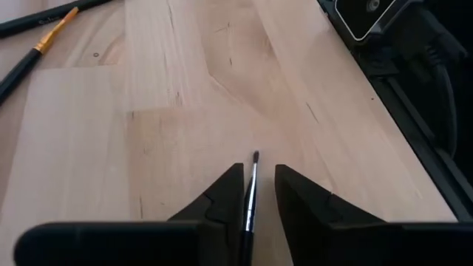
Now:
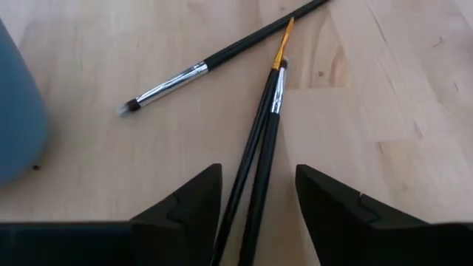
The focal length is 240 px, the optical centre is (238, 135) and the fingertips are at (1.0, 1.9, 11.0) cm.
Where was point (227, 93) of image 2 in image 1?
out of view
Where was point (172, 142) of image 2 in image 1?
out of view
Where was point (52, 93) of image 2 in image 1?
out of view
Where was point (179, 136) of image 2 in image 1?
out of view
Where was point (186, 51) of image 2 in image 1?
out of view
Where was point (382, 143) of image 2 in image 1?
[136, 113]
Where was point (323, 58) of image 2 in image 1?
[102, 41]
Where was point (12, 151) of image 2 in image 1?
out of view
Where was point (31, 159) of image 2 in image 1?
out of view
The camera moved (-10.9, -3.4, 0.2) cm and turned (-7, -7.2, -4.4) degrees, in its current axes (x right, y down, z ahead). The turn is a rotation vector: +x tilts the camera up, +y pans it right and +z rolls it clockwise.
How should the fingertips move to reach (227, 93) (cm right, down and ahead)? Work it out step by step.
In image 1: out of view, so can't triangulate
Depth by eye: about 12.8 cm
Right of the camera = (x - centre x) * depth / focal length = (227 - 238) * 12.8 / 240 = -0.6 cm
Down from the camera = (y - centre y) * depth / focal length = (93 - 135) * 12.8 / 240 = -2.2 cm
Offset = (right, down, depth) - fingertips = (-0.6, -2.2, 12.8) - (1.0, 1.9, 11.0) = (-1.6, -4.1, 1.8) cm
Between the fingers? no
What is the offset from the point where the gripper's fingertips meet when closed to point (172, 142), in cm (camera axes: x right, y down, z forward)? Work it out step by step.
In image 1: out of view, so can't triangulate
Depth by eye: about 11.7 cm
Right of the camera = (x - centre x) * depth / focal length = (172 - 238) * 11.7 / 240 = -3.2 cm
Down from the camera = (y - centre y) * depth / focal length = (142 - 135) * 11.7 / 240 = 0.3 cm
Offset = (right, down, depth) - fingertips = (-3.2, 0.3, 11.7) - (1.0, 1.9, 11.0) = (-4.2, -1.6, 0.7) cm
Between the fingers? maybe
